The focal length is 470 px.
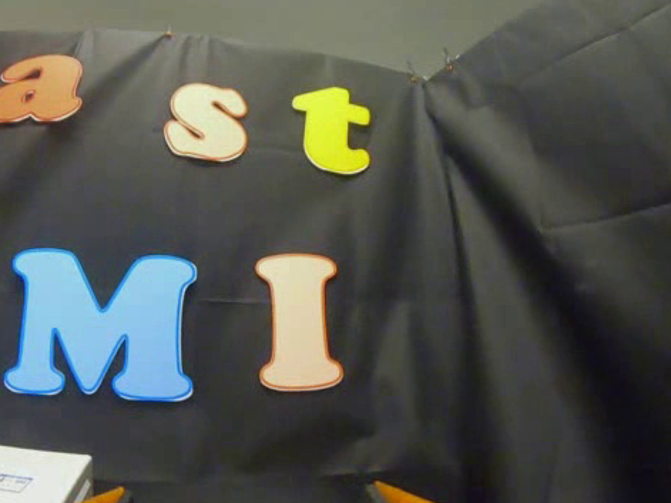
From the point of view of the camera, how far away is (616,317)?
0.625 meters

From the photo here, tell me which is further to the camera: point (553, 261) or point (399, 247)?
point (399, 247)

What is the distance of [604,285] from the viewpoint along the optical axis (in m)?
0.658

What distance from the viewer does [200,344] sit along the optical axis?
79.6 centimetres

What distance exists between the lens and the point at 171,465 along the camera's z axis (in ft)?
2.275

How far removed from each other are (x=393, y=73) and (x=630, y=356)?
102.3cm

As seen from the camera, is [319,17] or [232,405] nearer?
[232,405]

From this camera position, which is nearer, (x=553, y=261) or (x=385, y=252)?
(x=553, y=261)

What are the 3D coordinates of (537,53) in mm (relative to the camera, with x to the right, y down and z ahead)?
(453, -488, 835)

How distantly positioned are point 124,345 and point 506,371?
705 mm

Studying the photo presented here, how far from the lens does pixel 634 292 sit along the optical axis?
1.990 ft

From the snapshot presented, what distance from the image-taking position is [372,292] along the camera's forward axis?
95.5 centimetres

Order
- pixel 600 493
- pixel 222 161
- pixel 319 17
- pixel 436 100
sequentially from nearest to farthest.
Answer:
1. pixel 600 493
2. pixel 222 161
3. pixel 436 100
4. pixel 319 17

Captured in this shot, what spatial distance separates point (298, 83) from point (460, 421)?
38.10 inches

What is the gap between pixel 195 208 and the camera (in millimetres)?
881

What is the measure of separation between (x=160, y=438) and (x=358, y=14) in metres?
2.322

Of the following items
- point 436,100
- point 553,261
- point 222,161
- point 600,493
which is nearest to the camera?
point 600,493

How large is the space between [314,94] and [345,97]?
0.084 meters

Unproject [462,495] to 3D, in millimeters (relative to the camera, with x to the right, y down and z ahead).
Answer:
(282, 540, 777)

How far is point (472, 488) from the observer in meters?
0.764

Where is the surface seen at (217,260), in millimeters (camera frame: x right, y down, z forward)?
(-229, 17, 864)

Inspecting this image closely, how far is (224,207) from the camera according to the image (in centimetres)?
90.7

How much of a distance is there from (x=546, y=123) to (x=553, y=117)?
0.023 metres
